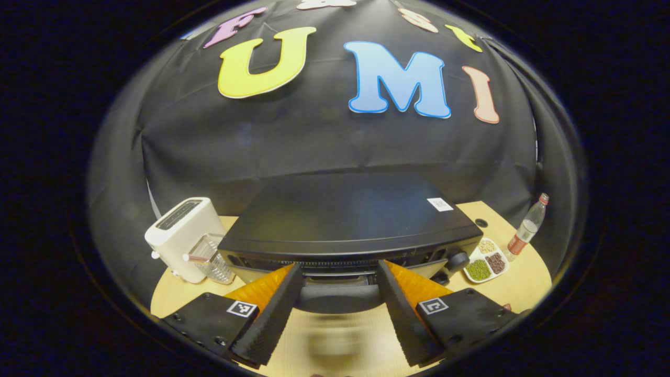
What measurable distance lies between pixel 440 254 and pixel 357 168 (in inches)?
14.37

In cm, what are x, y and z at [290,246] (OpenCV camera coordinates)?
(-4.9, 6.5, 16.6)

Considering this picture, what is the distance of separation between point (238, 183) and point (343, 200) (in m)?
0.412

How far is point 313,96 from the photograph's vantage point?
1.231ft

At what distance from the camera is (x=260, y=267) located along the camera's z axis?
0.169 metres

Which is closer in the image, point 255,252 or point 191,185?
point 255,252

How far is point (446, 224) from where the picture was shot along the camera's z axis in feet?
0.583

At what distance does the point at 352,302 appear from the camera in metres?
0.126

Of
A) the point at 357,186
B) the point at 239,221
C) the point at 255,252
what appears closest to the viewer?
the point at 255,252

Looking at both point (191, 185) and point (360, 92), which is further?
point (191, 185)

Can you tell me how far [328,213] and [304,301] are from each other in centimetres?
13.0

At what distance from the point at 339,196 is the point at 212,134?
0.472 m

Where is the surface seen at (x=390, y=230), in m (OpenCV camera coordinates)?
(0.063, 0.049, 0.182)

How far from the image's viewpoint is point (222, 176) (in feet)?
1.541

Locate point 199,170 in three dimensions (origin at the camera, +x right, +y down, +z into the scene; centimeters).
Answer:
(-49.0, -9.1, 45.0)

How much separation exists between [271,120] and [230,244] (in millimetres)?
381

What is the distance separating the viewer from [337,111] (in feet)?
1.310

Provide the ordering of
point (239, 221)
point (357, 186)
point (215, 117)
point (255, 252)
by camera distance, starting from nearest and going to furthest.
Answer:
point (255, 252) < point (239, 221) < point (357, 186) < point (215, 117)

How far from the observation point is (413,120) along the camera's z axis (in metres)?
0.409

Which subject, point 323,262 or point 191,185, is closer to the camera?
point 323,262

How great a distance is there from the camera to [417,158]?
0.466 meters

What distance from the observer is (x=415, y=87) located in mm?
362

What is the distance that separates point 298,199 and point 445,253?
233 millimetres
